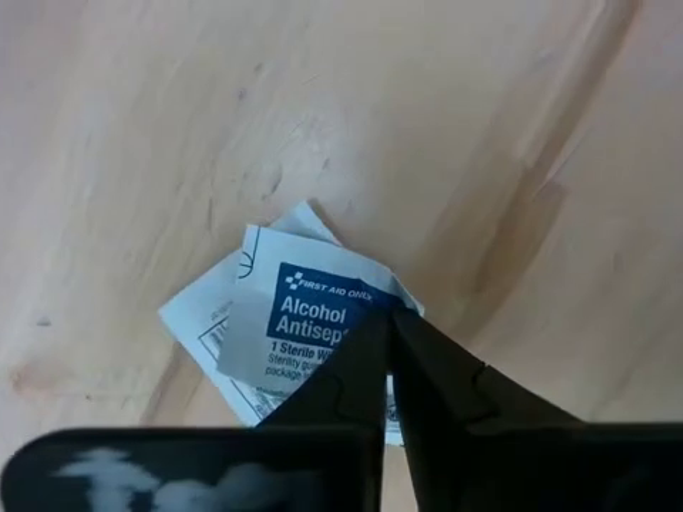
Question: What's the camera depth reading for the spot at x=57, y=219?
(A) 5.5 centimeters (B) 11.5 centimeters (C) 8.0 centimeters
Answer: (B)

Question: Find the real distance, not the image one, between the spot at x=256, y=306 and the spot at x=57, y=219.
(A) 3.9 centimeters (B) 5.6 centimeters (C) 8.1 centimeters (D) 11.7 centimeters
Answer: (B)

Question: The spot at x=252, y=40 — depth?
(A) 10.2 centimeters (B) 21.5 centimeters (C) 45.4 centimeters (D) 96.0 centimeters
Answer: (A)

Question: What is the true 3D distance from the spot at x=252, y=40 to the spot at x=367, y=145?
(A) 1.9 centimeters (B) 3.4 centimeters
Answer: (B)

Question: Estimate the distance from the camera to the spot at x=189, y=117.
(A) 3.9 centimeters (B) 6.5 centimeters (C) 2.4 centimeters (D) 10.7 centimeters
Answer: (D)

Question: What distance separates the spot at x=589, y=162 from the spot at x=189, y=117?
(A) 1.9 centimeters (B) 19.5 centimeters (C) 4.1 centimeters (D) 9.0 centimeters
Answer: (D)

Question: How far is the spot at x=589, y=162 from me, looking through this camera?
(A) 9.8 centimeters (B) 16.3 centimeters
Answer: (A)

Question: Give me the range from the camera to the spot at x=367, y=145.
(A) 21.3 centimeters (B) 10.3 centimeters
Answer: (B)

